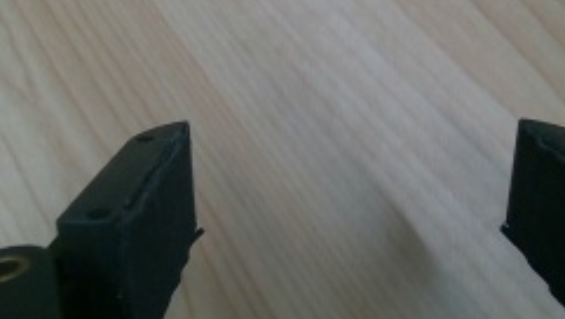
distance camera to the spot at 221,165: 0.124 m
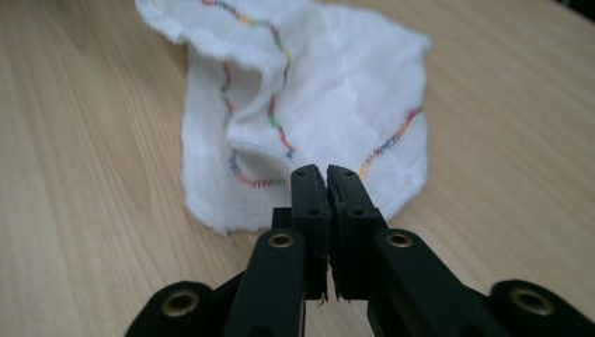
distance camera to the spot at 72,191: 0.155 m
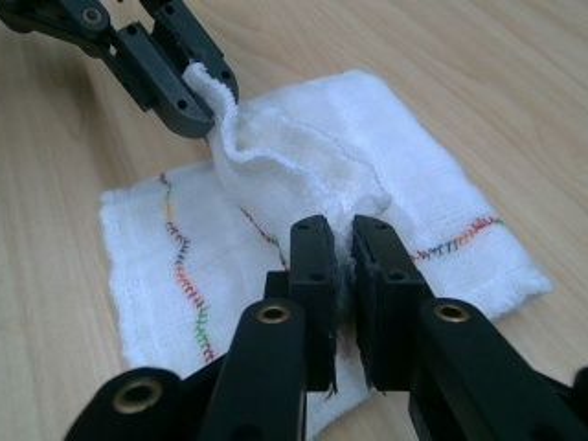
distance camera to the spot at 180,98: 0.135 m
